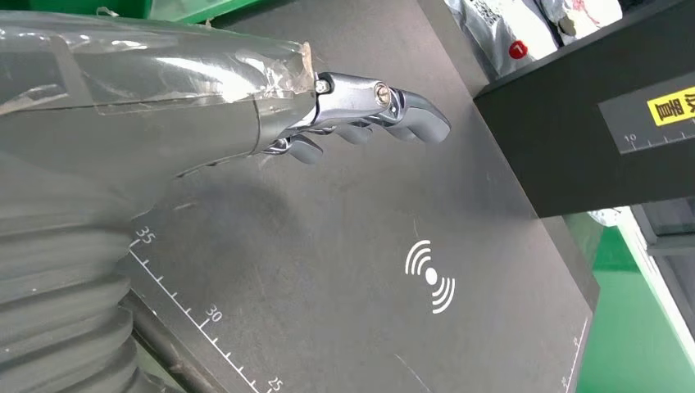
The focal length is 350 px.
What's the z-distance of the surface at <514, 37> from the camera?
approx. 14.2 in
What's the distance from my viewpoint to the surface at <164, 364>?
approx. 5.8 in
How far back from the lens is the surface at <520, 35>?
approx. 14.2 in
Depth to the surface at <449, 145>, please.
approx. 11.3 in
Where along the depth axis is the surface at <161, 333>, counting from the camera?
approx. 5.7 in
